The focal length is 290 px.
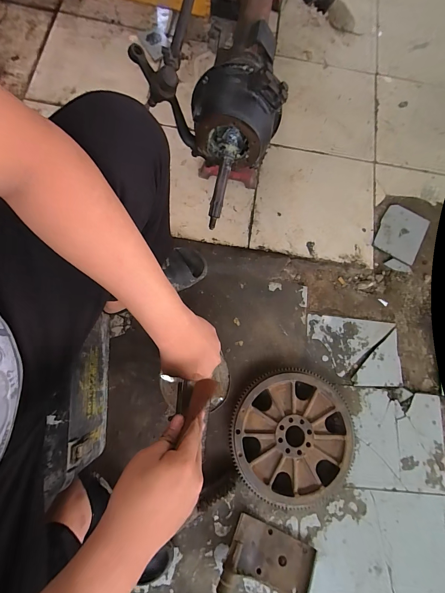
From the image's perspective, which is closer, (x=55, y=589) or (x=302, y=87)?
(x=55, y=589)

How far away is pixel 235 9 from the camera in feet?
2.805

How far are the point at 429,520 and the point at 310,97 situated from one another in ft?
4.128

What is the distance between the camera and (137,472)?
291 millimetres

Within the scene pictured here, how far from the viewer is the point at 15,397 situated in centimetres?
35.0

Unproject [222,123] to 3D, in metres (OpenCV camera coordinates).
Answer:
(0.000, -0.339, 0.558)

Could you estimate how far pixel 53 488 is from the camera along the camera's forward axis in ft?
1.612

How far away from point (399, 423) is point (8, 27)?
1.685 metres

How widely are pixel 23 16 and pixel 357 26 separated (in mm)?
1122

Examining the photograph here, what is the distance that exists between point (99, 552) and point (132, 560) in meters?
0.034

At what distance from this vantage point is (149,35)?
3.205ft

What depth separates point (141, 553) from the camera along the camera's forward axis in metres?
0.269

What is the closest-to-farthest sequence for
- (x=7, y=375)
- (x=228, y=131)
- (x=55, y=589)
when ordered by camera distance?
(x=55, y=589), (x=7, y=375), (x=228, y=131)

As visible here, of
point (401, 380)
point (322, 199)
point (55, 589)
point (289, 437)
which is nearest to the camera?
point (55, 589)

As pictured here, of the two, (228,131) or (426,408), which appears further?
(426,408)

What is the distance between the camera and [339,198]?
90.1 centimetres

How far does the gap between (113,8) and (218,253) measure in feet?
3.124

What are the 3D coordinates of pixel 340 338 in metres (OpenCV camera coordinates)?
(0.331, 0.117, 0.798)

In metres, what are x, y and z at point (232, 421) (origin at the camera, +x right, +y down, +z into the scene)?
(0.024, 0.314, 0.715)

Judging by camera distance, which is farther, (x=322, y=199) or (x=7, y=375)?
(x=322, y=199)

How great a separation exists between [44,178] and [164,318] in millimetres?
191

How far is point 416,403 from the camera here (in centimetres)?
76.7

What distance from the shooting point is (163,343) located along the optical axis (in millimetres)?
378
